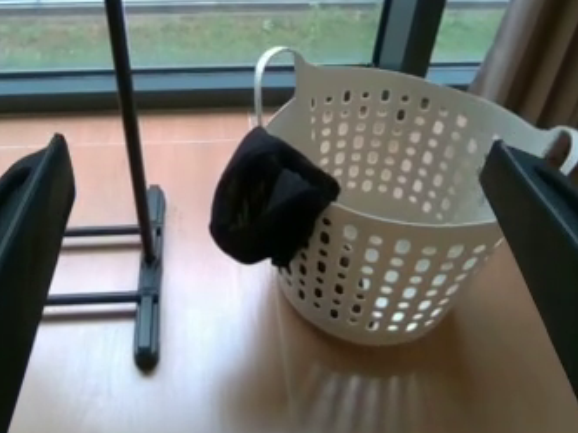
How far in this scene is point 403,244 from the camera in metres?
0.738

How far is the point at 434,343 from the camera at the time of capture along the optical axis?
0.933 metres

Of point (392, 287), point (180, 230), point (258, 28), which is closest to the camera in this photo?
point (392, 287)

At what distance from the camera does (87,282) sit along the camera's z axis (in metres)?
0.955

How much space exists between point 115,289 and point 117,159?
35.0 cm

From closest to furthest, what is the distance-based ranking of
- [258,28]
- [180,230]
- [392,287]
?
1. [392,287]
2. [180,230]
3. [258,28]

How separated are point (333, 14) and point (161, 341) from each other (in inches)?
37.19

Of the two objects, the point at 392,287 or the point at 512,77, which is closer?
the point at 392,287

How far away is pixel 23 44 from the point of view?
1289 mm

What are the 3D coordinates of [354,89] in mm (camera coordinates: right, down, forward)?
(118, -233, 1038)

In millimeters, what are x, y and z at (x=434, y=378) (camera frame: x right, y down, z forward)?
(218, 244, 890)

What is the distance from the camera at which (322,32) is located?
4.754ft

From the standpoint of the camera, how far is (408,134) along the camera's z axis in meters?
1.055

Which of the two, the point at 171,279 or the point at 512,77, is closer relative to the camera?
the point at 171,279

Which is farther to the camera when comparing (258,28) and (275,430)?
(258,28)

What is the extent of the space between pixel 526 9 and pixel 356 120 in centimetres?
45.4

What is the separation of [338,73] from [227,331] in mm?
493

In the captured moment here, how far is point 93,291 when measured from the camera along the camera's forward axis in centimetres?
94.6

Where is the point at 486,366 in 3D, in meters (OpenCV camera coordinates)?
(0.303, 0.231, 0.914)

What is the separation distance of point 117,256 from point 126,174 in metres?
0.223

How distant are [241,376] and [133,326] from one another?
195 mm

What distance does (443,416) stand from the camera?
2.782 ft

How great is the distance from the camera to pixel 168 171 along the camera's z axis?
1.171 metres
